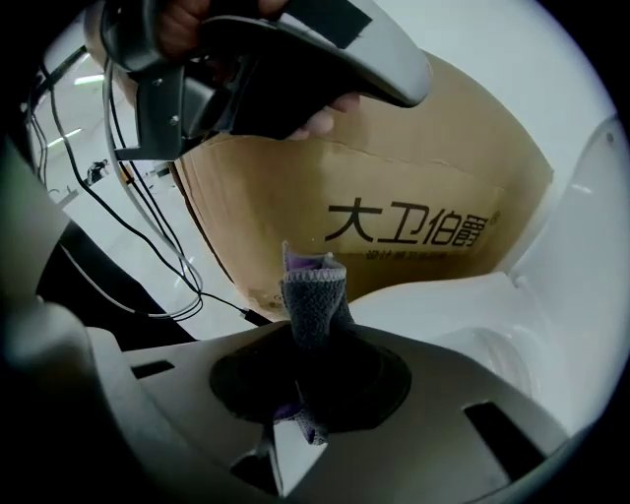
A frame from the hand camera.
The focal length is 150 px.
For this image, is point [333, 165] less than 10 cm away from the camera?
No.
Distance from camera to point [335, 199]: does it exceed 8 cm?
Yes.
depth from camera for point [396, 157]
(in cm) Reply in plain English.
Roughly 15.3 cm.
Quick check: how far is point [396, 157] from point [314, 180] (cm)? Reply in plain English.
The distance is about 10.7 cm.
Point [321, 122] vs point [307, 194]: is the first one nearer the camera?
Yes.
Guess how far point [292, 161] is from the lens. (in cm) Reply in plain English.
Roughly 16.1 cm.
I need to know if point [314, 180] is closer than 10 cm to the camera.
No.
